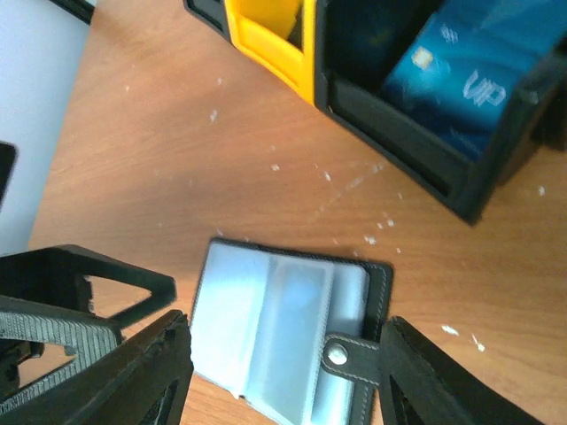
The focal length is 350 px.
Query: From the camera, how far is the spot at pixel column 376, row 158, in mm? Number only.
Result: 220
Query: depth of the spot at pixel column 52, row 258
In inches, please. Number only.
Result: 8.0
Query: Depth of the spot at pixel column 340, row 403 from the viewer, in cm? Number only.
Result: 18.4
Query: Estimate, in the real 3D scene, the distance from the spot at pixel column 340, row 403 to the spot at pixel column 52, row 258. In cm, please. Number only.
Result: 18.4
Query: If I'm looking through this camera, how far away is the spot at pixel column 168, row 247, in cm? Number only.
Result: 32.8
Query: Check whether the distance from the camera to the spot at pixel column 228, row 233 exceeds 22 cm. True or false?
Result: True.
